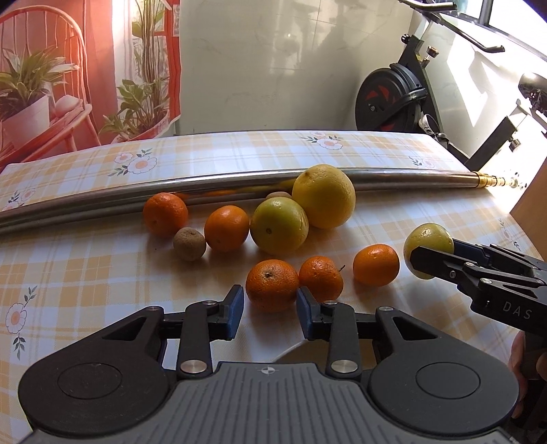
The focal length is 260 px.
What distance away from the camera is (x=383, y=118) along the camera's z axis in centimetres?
102.8

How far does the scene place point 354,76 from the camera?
1207 millimetres

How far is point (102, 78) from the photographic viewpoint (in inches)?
20.25

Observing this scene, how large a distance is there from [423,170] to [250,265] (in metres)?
0.263

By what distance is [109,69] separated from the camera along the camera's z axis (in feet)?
1.723

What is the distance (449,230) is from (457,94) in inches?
43.65

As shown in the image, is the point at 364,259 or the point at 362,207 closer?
the point at 364,259

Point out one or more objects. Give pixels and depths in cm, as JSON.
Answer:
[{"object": "orange", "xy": [272, 284], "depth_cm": 16.2}, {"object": "long metal pipe", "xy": [239, 182], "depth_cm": 23.3}, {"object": "green-yellow citrus", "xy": [279, 225], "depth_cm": 18.8}, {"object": "brown kiwi", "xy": [189, 243], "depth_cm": 18.6}, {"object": "large yellow citrus", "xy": [324, 195], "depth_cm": 20.2}, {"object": "exercise bike", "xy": [410, 92], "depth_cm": 83.7}]

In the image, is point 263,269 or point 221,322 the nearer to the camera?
point 221,322

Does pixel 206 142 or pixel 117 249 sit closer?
pixel 117 249

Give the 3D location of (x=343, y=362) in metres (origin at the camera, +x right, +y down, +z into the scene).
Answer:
(0.021, 0.037, 0.063)

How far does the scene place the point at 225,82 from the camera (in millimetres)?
1076

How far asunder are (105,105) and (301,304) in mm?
792

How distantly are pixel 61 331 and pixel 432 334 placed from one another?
0.229 meters

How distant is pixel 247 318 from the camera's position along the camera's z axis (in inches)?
6.79

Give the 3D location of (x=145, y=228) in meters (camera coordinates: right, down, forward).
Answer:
(-0.112, -0.003, 0.215)

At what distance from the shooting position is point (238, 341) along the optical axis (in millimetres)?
160

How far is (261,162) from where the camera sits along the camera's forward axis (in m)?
0.304
